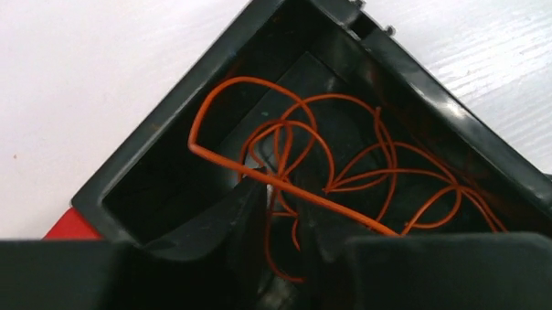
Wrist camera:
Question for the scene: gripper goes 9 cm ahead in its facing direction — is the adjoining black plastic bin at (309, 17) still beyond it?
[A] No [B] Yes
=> A
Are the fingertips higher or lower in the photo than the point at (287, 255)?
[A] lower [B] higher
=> B
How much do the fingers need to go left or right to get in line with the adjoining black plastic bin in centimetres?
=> Right by 1.1 cm
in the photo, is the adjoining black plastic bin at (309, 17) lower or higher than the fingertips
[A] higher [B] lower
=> A
